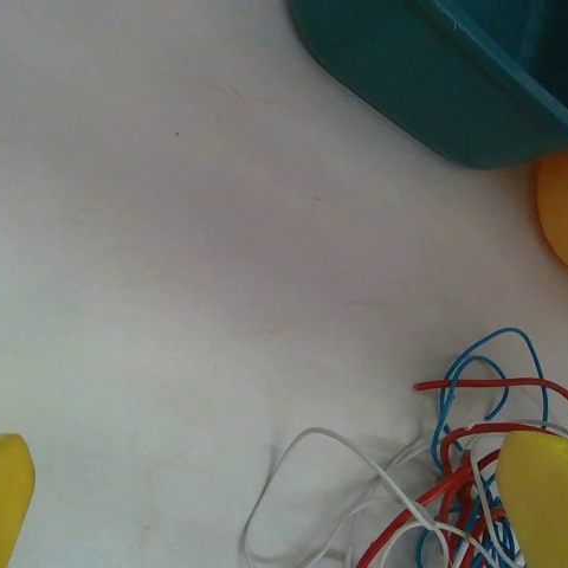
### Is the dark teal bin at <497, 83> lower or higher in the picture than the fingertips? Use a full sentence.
The dark teal bin at <497, 83> is higher in the picture.

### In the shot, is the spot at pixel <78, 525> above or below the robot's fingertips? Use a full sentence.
In the shot, the spot at pixel <78, 525> is below the robot's fingertips.

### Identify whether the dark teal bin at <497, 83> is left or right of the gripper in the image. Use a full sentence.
With the gripper as reference, the dark teal bin at <497, 83> sits to the right.

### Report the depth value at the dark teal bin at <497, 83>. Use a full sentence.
The depth of the dark teal bin at <497, 83> is 152mm.

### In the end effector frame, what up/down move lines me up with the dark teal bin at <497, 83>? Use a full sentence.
In the gripper frame, the vertical correction needed to align with the dark teal bin at <497, 83> is 66mm up.

